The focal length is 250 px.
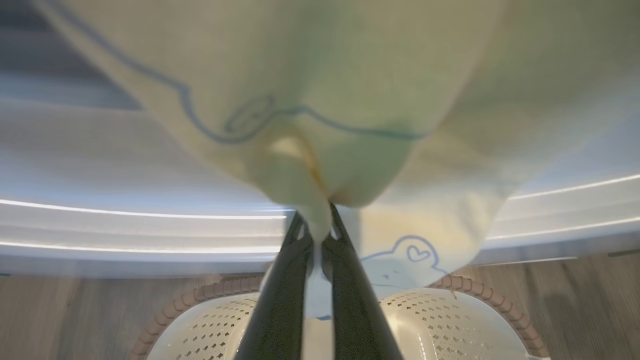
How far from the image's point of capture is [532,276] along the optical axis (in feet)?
1.062

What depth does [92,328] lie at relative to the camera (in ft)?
0.945

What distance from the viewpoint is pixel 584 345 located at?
29.5 cm

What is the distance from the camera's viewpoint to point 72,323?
28.9 centimetres

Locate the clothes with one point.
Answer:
(350, 99)

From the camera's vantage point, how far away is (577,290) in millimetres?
319

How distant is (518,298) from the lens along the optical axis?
314 mm

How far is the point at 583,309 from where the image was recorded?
0.311 metres

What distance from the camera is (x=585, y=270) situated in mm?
329
